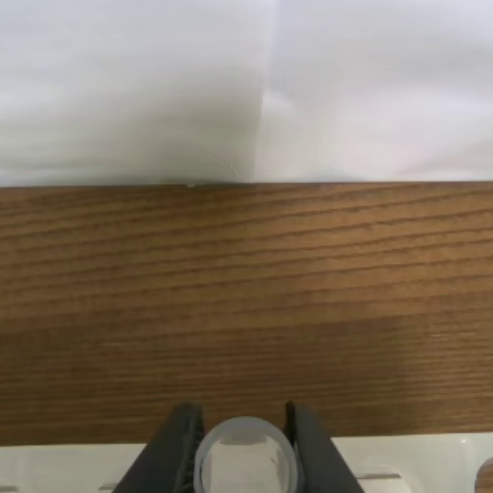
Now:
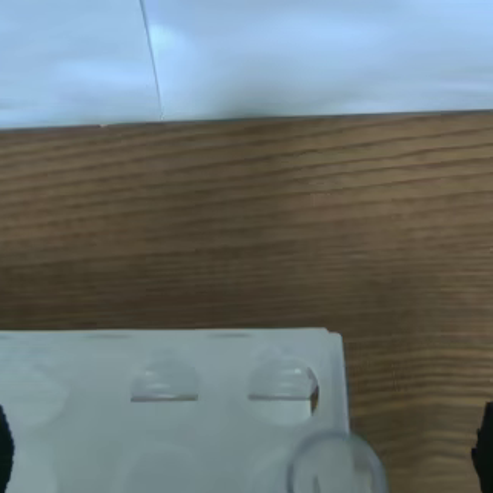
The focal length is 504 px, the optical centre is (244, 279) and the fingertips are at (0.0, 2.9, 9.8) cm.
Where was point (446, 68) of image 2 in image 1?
out of view
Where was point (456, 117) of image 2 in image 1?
out of view
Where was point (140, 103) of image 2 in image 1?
[233, 164]
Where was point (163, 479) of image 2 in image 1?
out of view
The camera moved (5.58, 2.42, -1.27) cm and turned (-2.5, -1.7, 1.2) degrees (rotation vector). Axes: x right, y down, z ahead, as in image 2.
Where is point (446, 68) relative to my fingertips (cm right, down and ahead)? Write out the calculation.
In image 1: out of view, so can't triangulate
Depth ~ 24.8 cm
Right of the camera = (x - centre x) * depth / focal length = (446 - 244) * 24.8 / 504 = 9.9 cm
Down from the camera = (y - centre y) * depth / focal length = (68 - 279) * 24.8 / 504 = -10.4 cm
From the fingertips = (right, down, depth) - fingertips = (9.9, -10.4, 24.8) - (0.0, 2.9, 9.8) = (9.9, -13.3, 15.0) cm
Between the fingers? no
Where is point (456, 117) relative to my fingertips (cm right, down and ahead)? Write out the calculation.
In image 1: out of view, so can't triangulate
Depth ~ 27.6 cm
Right of the camera ~ 11.7 cm
Down from the camera ~ -9.0 cm
From the fingertips = (right, down, depth) - fingertips = (11.7, -9.0, 27.6) - (0.0, 2.9, 9.8) = (11.7, -11.9, 17.8) cm
Between the fingers? no
